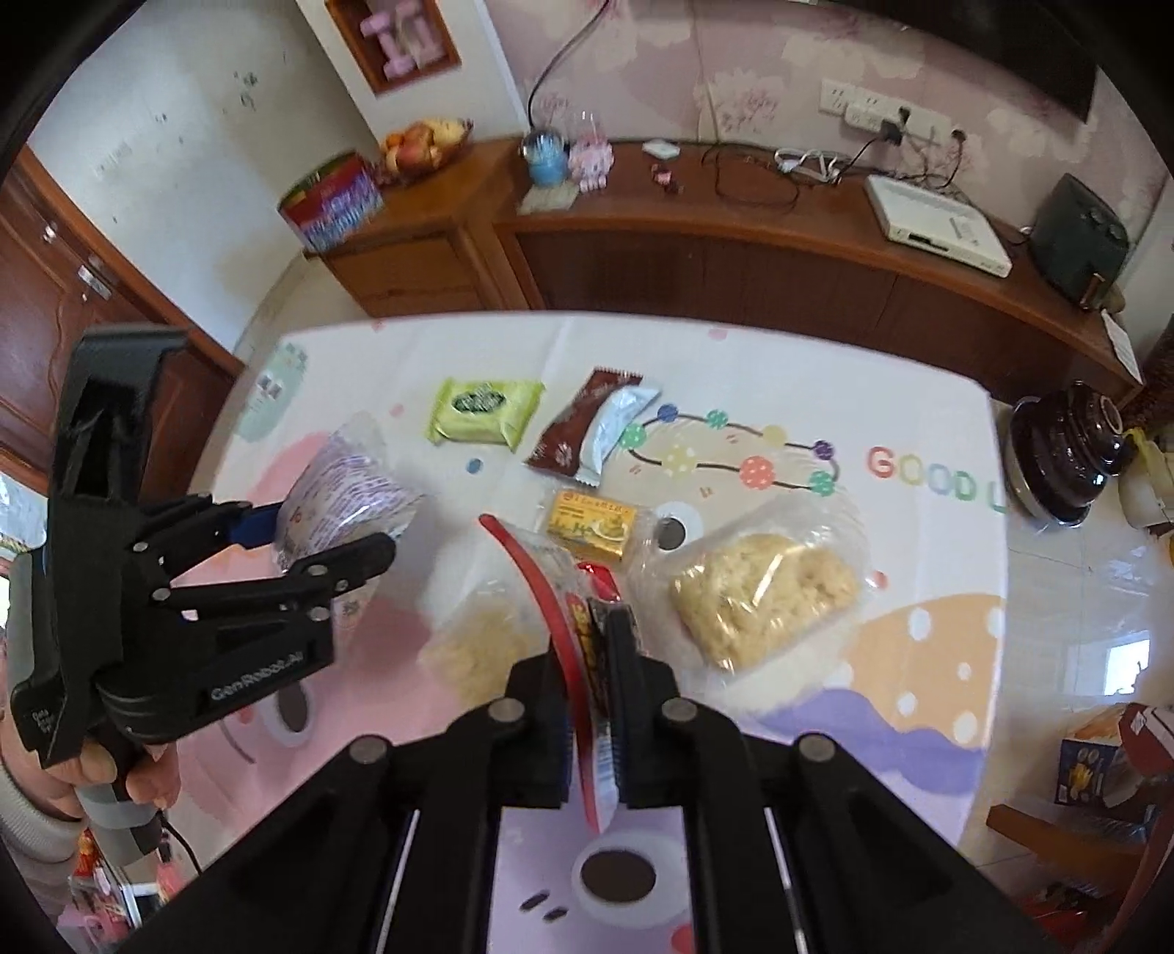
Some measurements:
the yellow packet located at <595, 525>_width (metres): 0.028
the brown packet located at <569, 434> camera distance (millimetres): 244
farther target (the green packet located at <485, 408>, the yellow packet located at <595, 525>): green packet
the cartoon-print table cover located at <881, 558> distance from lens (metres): 0.204
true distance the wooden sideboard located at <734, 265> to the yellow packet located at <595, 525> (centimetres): 82.8
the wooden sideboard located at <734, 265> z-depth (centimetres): 80.3
